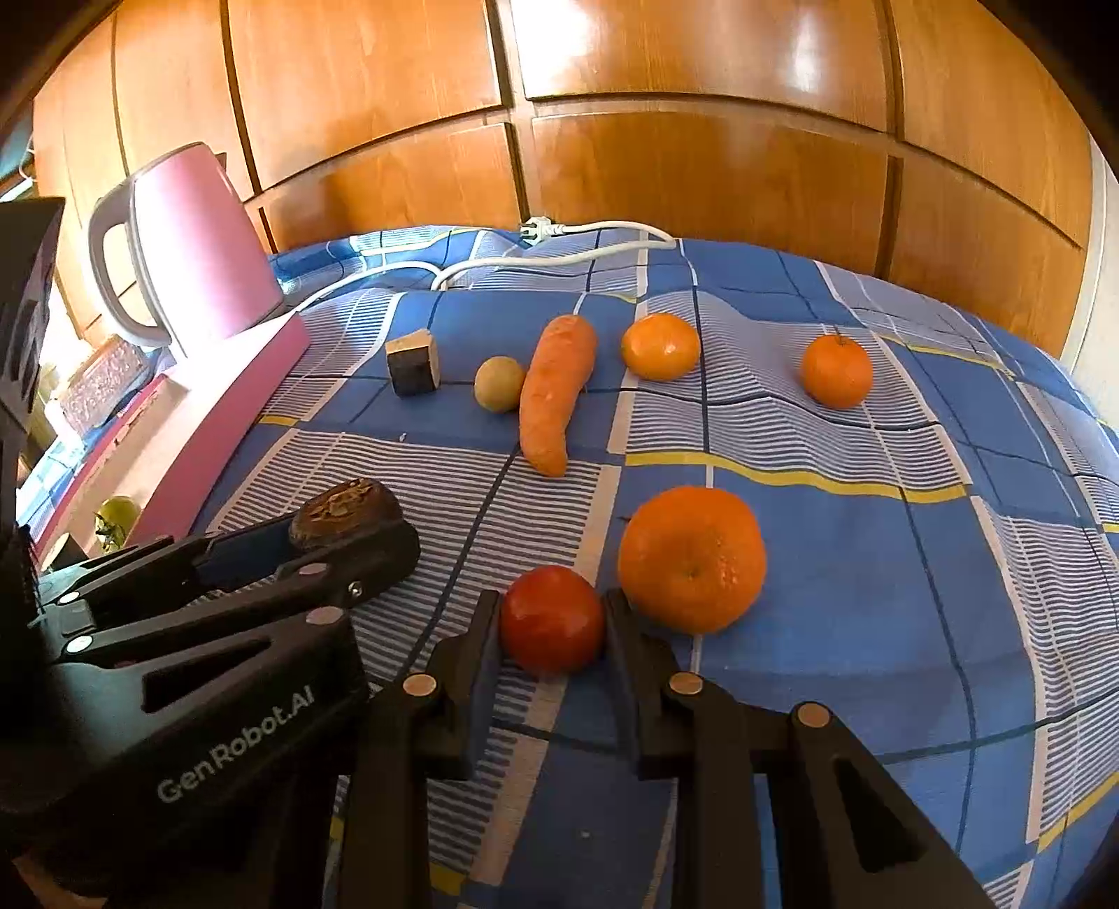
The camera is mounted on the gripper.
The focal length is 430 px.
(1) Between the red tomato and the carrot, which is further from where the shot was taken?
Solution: The farther one is the carrot.
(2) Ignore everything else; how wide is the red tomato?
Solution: Probably around 1.0 inches.
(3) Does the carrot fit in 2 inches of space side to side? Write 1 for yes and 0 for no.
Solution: 1
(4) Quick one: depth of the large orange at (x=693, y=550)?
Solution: The large orange at (x=693, y=550) sits about 3.9 inches away.
